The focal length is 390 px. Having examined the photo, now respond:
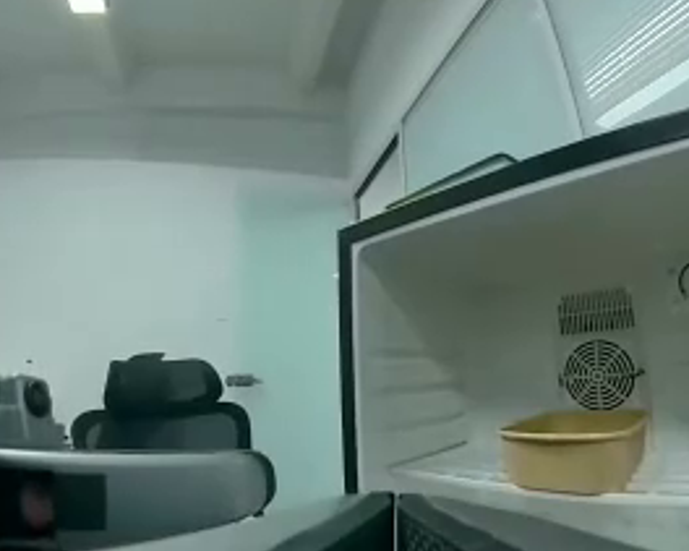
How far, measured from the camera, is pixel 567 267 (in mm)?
429

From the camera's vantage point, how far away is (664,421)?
1.044ft

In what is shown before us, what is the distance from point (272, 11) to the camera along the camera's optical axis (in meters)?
2.40

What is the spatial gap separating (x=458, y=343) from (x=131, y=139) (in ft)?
9.23

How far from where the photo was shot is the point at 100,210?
2.40 meters

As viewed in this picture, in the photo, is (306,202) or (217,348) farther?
(306,202)

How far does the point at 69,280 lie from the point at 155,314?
59.4 centimetres

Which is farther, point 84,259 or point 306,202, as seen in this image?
point 306,202

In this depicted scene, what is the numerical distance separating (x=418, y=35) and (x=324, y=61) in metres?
1.20

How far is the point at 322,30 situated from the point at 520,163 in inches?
103.50

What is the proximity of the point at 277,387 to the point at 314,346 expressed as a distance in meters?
0.35

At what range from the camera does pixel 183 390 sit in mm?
1131

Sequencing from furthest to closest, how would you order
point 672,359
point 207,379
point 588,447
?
1. point 207,379
2. point 672,359
3. point 588,447

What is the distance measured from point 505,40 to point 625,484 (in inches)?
56.18

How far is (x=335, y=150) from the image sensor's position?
2.94 m

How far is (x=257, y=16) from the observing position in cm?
243.0

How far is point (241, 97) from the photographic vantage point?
2839mm

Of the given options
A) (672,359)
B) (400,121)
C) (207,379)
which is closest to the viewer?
(672,359)

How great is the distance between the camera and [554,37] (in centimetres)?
96.2

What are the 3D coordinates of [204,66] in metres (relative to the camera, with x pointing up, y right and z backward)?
(1.578, -1.079, -2.818)

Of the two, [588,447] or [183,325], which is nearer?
[588,447]

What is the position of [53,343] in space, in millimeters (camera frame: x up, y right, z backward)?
(-373, -1770, -2142)

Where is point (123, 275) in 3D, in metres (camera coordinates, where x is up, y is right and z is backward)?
(0.016, -1.371, -2.349)
